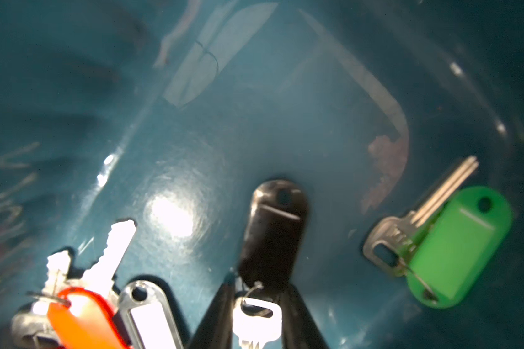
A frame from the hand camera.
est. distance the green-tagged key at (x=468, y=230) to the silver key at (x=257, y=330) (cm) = 9.4
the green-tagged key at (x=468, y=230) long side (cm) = 4.8
